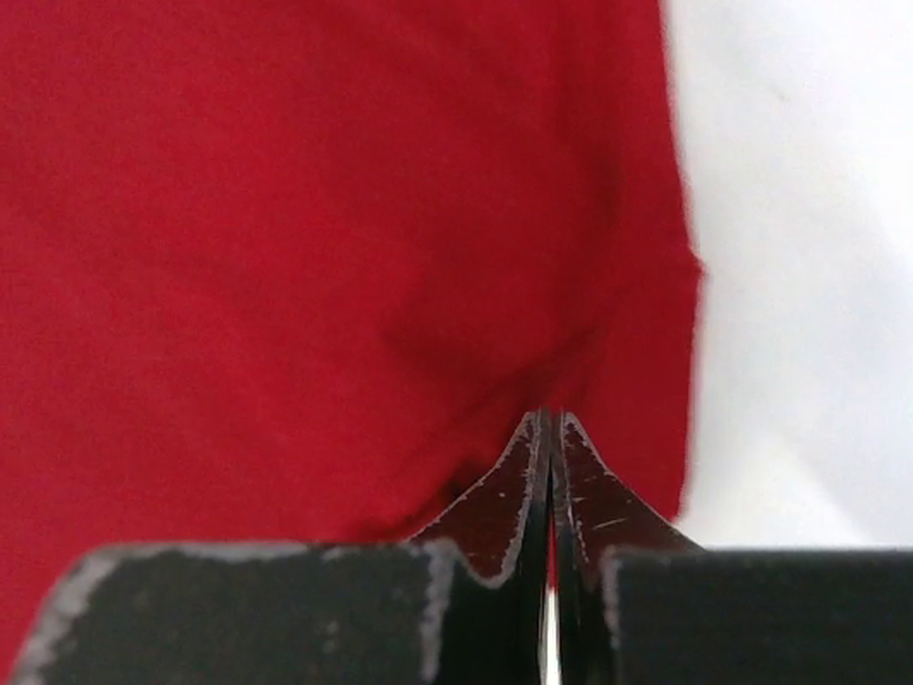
How far are the gripper fingertips from the red cloth located at 340,203? Use inches.

4.1

